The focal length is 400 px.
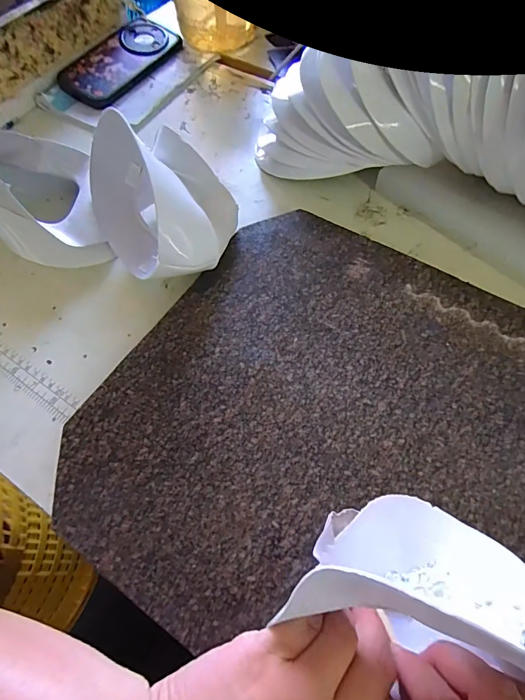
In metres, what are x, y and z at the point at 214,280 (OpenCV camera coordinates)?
(-0.043, -0.063, 0.361)

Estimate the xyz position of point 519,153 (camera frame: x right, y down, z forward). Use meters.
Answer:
(0.206, -0.157, 0.319)

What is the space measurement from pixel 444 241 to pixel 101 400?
13.53 inches

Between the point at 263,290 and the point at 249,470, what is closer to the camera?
the point at 249,470

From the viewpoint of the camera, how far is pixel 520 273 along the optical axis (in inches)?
14.33

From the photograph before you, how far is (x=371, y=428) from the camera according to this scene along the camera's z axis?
0.29 metres

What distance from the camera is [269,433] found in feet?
0.97

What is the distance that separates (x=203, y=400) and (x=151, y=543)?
0.10 metres

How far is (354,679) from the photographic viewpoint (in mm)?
171

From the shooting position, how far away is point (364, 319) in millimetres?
336

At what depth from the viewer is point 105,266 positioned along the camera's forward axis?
393 mm

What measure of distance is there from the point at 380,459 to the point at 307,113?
318mm

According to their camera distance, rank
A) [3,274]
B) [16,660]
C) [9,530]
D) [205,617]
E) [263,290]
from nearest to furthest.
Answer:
1. [16,660]
2. [205,617]
3. [263,290]
4. [3,274]
5. [9,530]

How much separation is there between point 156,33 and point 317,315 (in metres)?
0.51

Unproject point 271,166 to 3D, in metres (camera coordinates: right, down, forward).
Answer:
(0.010, -0.197, 0.429)

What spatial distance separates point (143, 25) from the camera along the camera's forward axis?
1.860ft

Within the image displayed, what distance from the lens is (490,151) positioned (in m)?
0.33

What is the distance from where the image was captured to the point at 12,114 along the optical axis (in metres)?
0.51

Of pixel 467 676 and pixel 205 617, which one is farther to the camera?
pixel 205 617

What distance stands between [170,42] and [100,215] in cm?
34.0

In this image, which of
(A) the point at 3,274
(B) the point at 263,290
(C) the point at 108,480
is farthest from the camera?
(A) the point at 3,274

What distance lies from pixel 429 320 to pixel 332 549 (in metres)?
0.22

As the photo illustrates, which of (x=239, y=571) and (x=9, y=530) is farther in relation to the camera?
(x=9, y=530)
